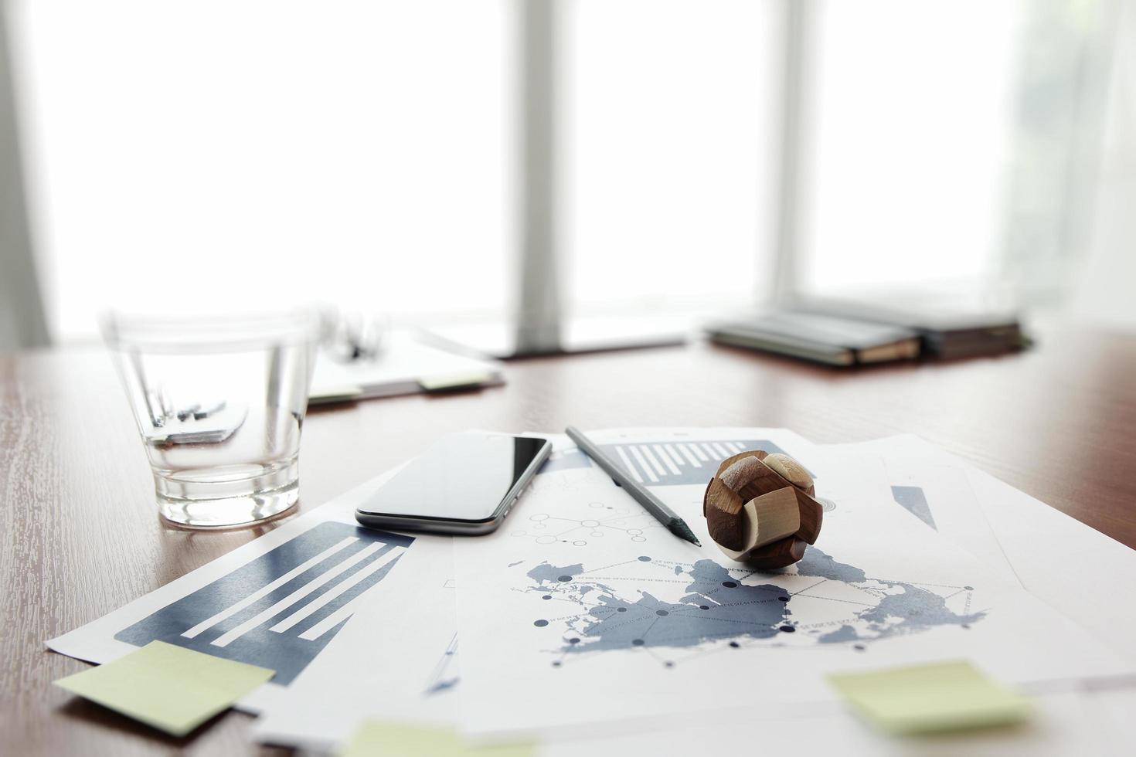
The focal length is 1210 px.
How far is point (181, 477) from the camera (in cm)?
64.8
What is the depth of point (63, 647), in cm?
53.0
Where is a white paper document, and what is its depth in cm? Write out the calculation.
Location: (713, 611)
Edge pixels: (459, 597), (1127, 670)
Span in pixels = √((1127 − 459)² + (670 − 597)²) = 672 px
Physical span ≈ 30.6 cm
Depth = focal length × physical span / span in pixels = 1210 × 30.6 / 672 = 55.1 cm
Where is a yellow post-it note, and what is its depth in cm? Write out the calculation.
Location: (167, 684)
Edge pixels: (56, 684), (274, 673)
Span in pixels = √((274 − 56)² + (684 − 673)²) = 218 px
Physical span ≈ 9.0 cm
Depth = focal length × physical span / span in pixels = 1210 × 9.0 / 218 = 50.0 cm
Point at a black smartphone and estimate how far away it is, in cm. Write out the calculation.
Location: (458, 483)
Edge pixels: (358, 520), (551, 449)
Span in pixels = √((551 − 358)² + (520 − 449)²) = 206 px
Physical span ≈ 11.8 cm
Depth = focal length × physical span / span in pixels = 1210 × 11.8 / 206 = 69.3 cm
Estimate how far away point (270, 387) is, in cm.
63.4
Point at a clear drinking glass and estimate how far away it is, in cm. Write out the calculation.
Location: (219, 410)
Edge pixels: (195, 319), (246, 521)
Span in pixels = √((246 − 195)² + (521 − 319)²) = 208 px
Physical span ≈ 11.0 cm
Depth = focal length × physical span / span in pixels = 1210 × 11.0 / 208 = 64.0 cm
